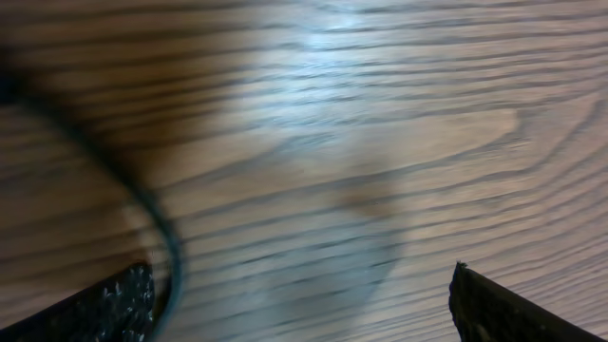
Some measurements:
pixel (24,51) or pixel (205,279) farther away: pixel (205,279)
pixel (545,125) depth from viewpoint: 11.5 cm
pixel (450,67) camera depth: 9.9 cm
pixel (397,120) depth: 10.0 cm
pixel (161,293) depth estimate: 10.0 cm
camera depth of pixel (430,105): 10.1 cm
